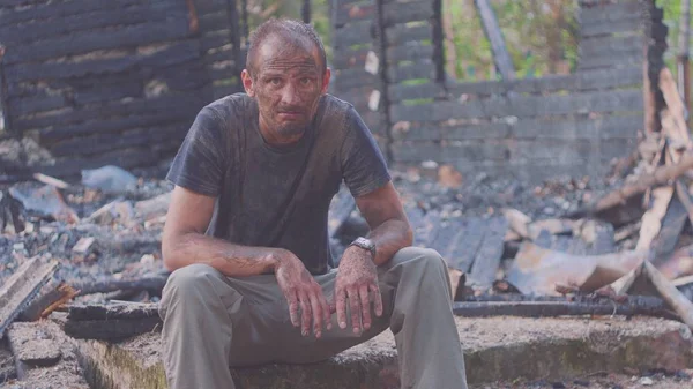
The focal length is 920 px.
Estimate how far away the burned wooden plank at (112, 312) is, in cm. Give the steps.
Endpoints: (68, 313), (158, 309)
True size: about 37.5 cm
Size in the image = sqrt((158 - 68)^2 + (313 - 309)^2) = 90 px
Distance = focal length * true size / size in the image = 920 * 37.5 / 90 = 383.3 cm
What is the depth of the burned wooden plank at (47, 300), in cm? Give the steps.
Endpoints: (17, 320), (70, 284)
True size: about 32.4 cm
Size in the image = sqrt((70 - 17)^2 + (320 - 284)^2) = 64 px
Distance = focal length * true size / size in the image = 920 * 32.4 / 64 = 465.8 cm
